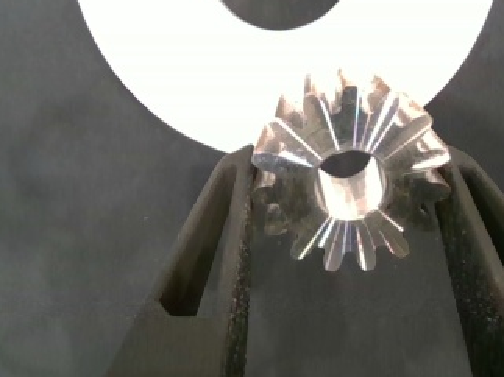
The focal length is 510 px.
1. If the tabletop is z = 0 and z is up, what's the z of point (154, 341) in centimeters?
11.7 cm
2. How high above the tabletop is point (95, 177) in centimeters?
0.0 cm
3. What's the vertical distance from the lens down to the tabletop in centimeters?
17.8 cm
